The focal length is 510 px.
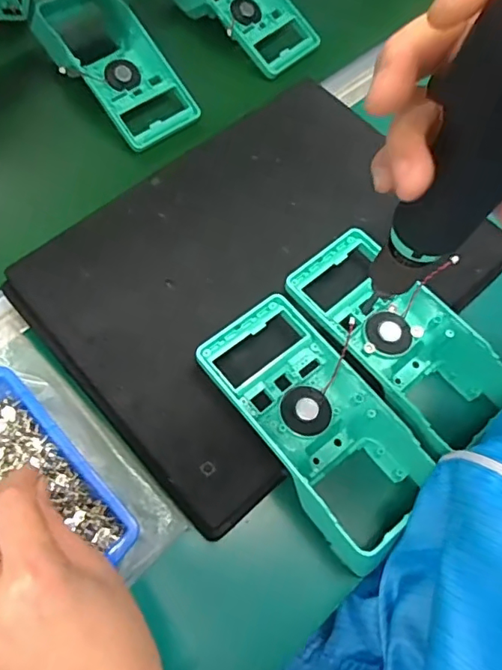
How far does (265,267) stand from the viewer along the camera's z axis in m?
0.415

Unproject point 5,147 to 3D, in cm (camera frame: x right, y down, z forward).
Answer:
(-25.3, -19.1, 50.4)

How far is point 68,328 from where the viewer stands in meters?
0.363

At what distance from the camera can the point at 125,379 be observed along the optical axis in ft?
1.162

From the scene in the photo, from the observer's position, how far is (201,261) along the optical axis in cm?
41.0

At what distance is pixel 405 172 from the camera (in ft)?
0.604

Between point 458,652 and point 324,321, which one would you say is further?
point 324,321

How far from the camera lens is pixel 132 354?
36.4 cm

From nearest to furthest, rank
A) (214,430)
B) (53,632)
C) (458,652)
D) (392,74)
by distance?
1. (392,74)
2. (53,632)
3. (458,652)
4. (214,430)

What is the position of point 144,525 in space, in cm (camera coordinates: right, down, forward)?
(-7.4, 13.2, 33.9)

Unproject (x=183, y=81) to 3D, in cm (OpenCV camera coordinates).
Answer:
(-6.9, -24.6, 50.2)

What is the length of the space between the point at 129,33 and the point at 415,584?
542 millimetres

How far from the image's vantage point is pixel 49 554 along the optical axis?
21.4 cm

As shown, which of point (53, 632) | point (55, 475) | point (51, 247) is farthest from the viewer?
point (51, 247)

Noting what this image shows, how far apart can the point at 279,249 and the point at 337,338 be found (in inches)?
3.74

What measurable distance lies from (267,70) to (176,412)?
0.384 m

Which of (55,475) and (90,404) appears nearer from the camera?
(55,475)

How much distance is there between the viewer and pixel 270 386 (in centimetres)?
35.3

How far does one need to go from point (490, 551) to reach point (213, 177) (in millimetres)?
341

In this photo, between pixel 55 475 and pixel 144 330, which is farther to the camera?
pixel 144 330

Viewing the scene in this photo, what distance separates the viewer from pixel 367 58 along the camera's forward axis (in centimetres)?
54.4

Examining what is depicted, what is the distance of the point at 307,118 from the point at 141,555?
0.397m

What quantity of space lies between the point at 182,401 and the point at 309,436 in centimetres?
9.0
